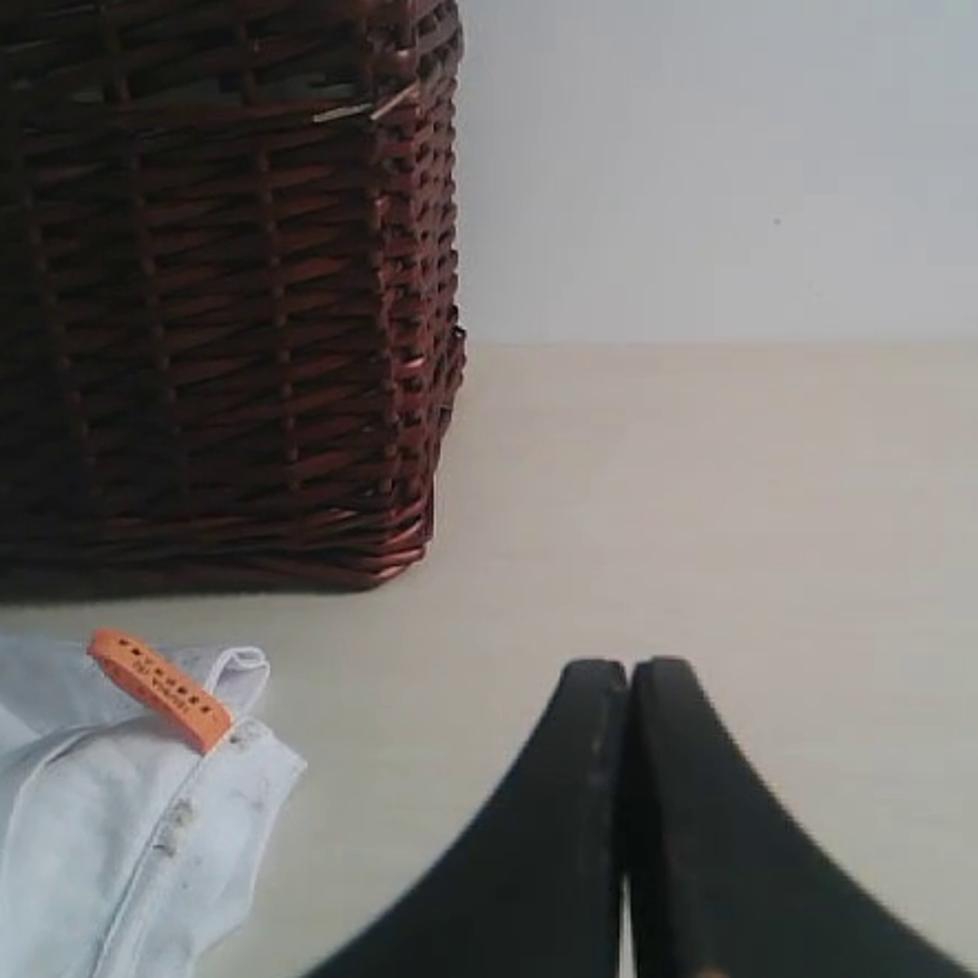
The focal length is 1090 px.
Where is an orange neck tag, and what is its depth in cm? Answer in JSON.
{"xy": [131, 664], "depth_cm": 36.1}
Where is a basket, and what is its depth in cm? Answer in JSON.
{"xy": [191, 339], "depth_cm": 40.6}
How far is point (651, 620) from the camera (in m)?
0.448
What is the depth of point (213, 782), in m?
0.372
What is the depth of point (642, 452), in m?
0.571
